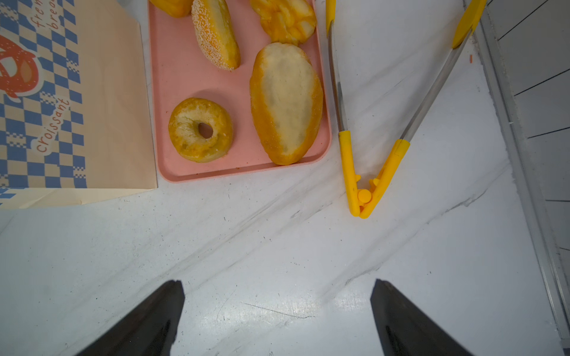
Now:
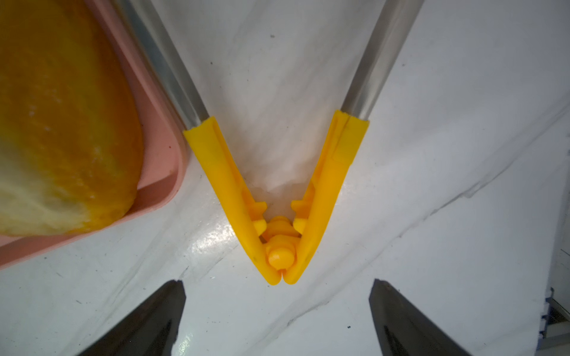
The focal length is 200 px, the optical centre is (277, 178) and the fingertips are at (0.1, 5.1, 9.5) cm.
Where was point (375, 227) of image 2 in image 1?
[412, 212]
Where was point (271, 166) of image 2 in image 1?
[362, 163]
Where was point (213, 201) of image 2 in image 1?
[328, 173]
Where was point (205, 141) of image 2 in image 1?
[347, 136]
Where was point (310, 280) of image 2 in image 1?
[369, 243]
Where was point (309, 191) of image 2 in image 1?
[380, 174]
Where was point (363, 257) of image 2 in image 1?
[404, 233]
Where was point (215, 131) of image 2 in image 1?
[349, 136]
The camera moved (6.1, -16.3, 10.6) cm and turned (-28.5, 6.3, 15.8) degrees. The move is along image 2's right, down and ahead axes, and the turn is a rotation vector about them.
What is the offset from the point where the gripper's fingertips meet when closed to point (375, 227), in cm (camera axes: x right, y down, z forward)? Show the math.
Match in image 1: (412, 212)
Lens distortion: small
Corrected for the turn = (412, 212) rotated by (28.5, -6.3, -15.8) degrees = (382, 75)
Disparity in y = 75 - 227 = -152 px
Pixels from centre = 75 - 178 = -103 px
Depth = (focal length * move down - pixels from centre * move ahead) / disparity = (200 * (-16.3) - (-103) * 10.6) / (-152) = (-3260 - (-1091.8)) / (-152) = -2168.2 / (-152) = 14.3 cm
Right of the camera ~ 7.1 cm
Down from the camera ~ 3.3 cm
From the fingertips = (right, down, depth) - fingertips = (7.1, 3.3, 14.3) - (0.1, 5.1, 9.5) = (7.0, -1.8, 4.8) cm
If I closed now, would that point be between the fingertips? no
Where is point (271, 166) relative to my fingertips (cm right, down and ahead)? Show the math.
Match in image 1: (362, 163)
Lens distortion: small
Corrected for the turn = (362, 163) rotated by (28.5, -6.3, -15.8) degrees = (328, 28)
Disparity in y = 28 - 166 = -138 px
Pixels from centre = 28 - 178 = -150 px
Depth = (focal length * move down - pixels from centre * move ahead) / disparity = (200 * (-16.3) - (-150) * 10.6) / (-138) = (-3260 - (-1590)) / (-138) = -1670 / (-138) = 12.1 cm
Right of the camera = (x - centre x) * depth / focal length = (271 - 277) * 12.1 / 200 = -0.4 cm
Down from the camera = (y - centre y) * depth / focal length = (166 - 178) * 12.1 / 200 = -0.7 cm
From the fingertips = (right, down, depth) - fingertips = (-0.4, -0.7, 12.1) - (0.1, 5.1, 9.5) = (-0.5, -5.8, 2.6) cm
If I closed now, would that point be between the fingertips? no
